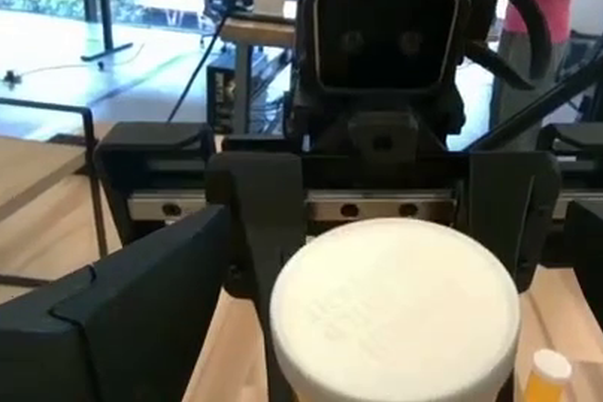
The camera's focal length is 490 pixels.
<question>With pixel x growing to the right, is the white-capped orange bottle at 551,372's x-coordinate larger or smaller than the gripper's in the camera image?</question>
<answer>larger</answer>
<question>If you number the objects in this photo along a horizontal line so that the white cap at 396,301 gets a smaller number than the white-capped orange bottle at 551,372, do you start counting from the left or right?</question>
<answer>left</answer>
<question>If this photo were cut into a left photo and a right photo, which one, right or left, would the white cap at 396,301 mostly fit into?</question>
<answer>right</answer>
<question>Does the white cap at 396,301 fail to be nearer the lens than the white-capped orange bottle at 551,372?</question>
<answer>no</answer>
